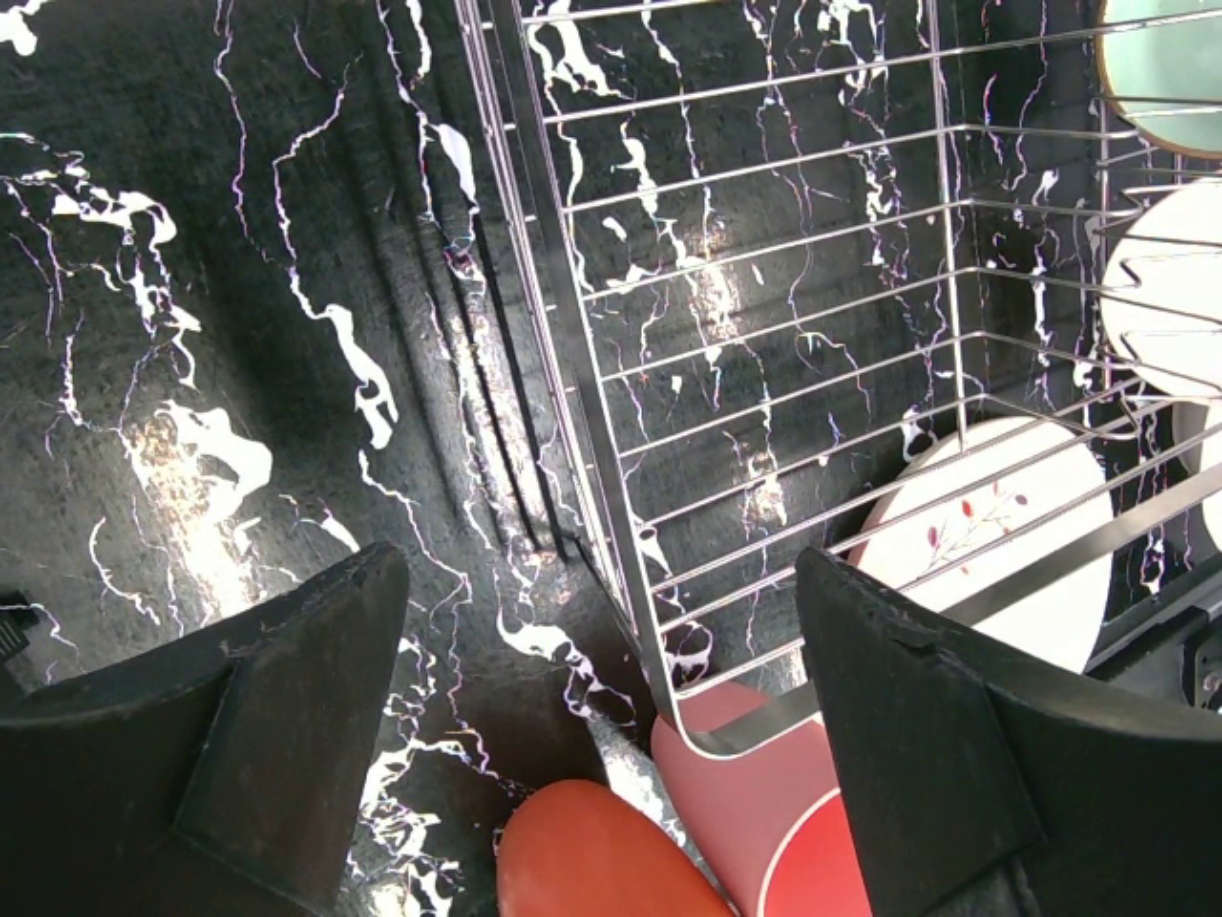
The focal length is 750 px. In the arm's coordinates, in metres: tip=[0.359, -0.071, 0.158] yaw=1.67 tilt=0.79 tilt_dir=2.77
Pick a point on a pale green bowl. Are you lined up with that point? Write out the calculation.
Pale green bowl: pixel (1156, 62)
Where the gripper would land if lowered vertically: (445, 452)
Gap right in the image ≈ 0.317 m
Gap up in the image ≈ 0.169 m
Image right, in the arm's axes = (cos(yaw), sin(yaw)) = (cos(1.67), sin(1.67)) = (-0.099, 0.995)
Image up, in the arm's axes = (-sin(yaw), cos(yaw)) = (-0.995, -0.099)
Move = gap right · image right + gap up · image up = 0.317 · (-0.099, 0.995) + 0.169 · (-0.995, -0.099) = (-0.200, 0.299) m
Target = tip + move = (0.359, -0.071) + (-0.200, 0.299) = (0.159, 0.228) m
Length of the move = √((-0.200)² + 0.299²) = 0.360 m
Lined up (within 0.02 m)? 0.360 ≥ 0.02, so no
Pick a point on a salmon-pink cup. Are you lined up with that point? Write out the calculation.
Salmon-pink cup: pixel (766, 820)
Where the gripper would land if lowered vertically: (445, 452)
Gap right in the image ≈ 0.088 m
Gap up in the image ≈ -0.120 m
Image right, in the arm's axes = (cos(yaw), sin(yaw)) = (cos(1.67), sin(1.67)) = (-0.099, 0.995)
Image up, in the arm's axes = (-sin(yaw), cos(yaw)) = (-0.995, -0.099)
Move = gap right · image right + gap up · image up = 0.088 · (-0.099, 0.995) + (-0.120) · (-0.995, -0.099) = (0.111, 0.099) m
Target = tip + move = (0.359, -0.071) + (0.111, 0.099) = (0.470, 0.028) m
Length of the move = √(0.111² + 0.099²) = 0.149 m
Lined up (within 0.02 m)? 0.149 ≥ 0.02, so no
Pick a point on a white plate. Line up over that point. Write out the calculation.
White plate: pixel (1054, 621)
Where the gripper would land if lowered vertically: (445, 452)
Gap right in the image ≈ 0.355 m
Gap up in the image ≈ -0.121 m
Image right, in the arm's axes = (cos(yaw), sin(yaw)) = (cos(1.67), sin(1.67)) = (-0.099, 0.995)
Image up, in the arm's axes = (-sin(yaw), cos(yaw)) = (-0.995, -0.099)
Move = gap right · image right + gap up · image up = 0.355 · (-0.099, 0.995) + (-0.121) · (-0.995, -0.099) = (0.085, 0.365) m
Target = tip + move = (0.359, -0.071) + (0.085, 0.365) = (0.444, 0.294) m
Length of the move = √(0.085² + 0.365²) = 0.375 m
Lined up to begin with (within 0.02 m)? 0.375 ≥ 0.02, so no
